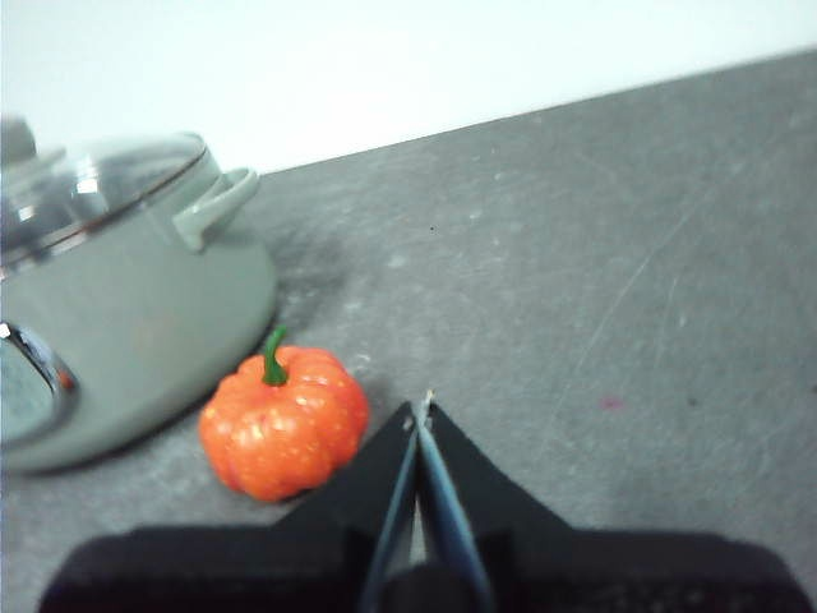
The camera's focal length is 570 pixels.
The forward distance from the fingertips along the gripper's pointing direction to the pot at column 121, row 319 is 7.2 inches.
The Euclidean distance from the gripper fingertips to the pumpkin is 6.2 inches.
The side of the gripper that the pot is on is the left.
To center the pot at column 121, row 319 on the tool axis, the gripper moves 6.5 inches left and 2.1 inches down.
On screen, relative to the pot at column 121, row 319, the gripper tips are lower.
